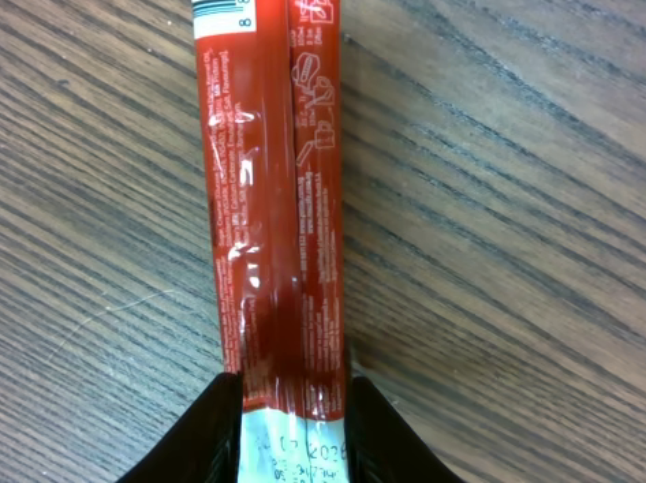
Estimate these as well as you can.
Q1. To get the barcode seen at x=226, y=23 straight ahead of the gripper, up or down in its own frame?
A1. up

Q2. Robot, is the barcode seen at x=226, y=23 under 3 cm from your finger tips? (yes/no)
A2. no

